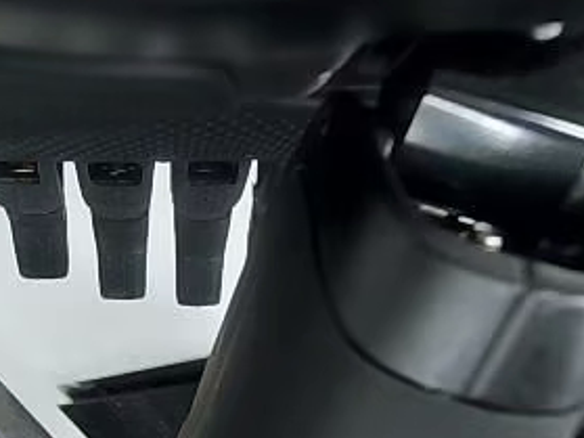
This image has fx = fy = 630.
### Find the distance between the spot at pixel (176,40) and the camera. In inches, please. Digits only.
2.4

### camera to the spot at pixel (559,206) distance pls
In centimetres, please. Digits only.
6.7

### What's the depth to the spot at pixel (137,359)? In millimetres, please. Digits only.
643

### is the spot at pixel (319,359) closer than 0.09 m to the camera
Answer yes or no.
Yes

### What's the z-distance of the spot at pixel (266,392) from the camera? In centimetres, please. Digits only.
7.2

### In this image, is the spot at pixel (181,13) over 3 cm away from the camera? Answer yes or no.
Yes

